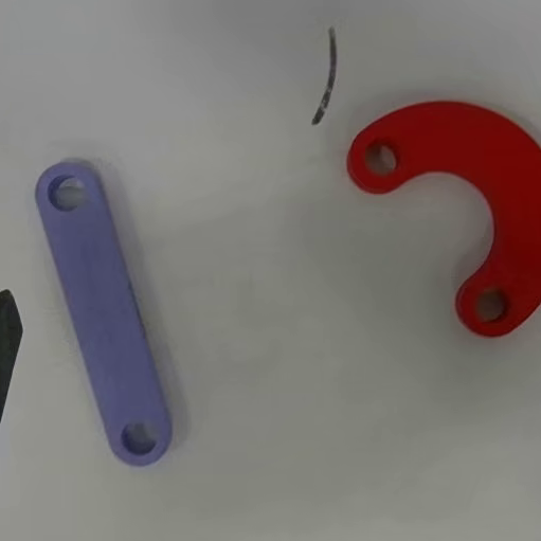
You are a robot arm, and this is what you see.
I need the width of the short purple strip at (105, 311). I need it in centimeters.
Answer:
2.0 cm
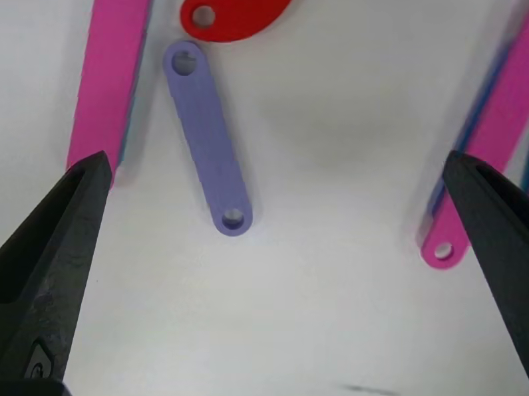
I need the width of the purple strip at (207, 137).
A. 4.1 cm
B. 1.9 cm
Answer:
B.
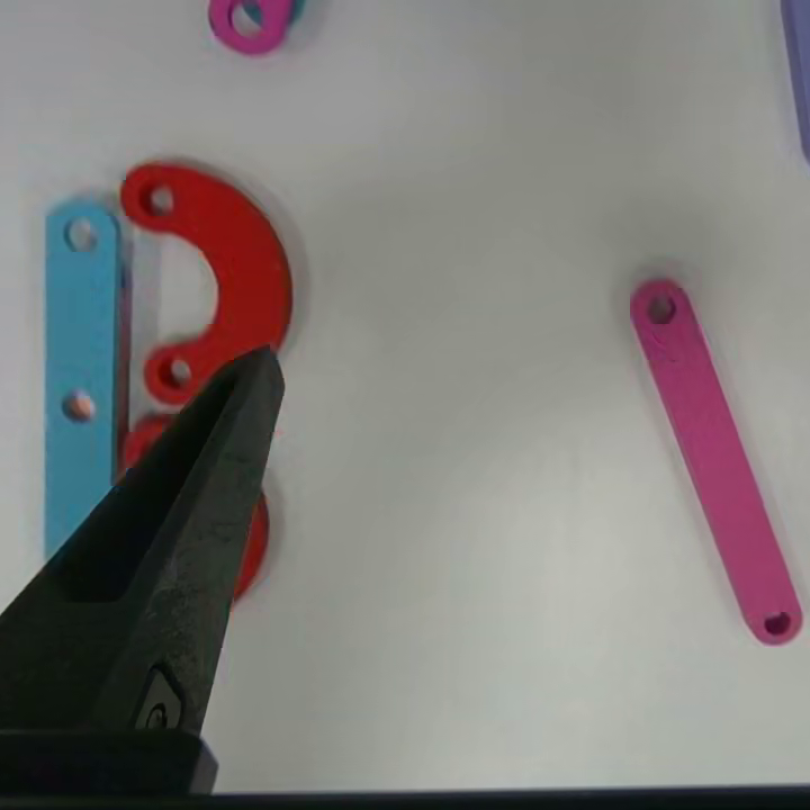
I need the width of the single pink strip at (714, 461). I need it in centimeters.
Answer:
1.9 cm
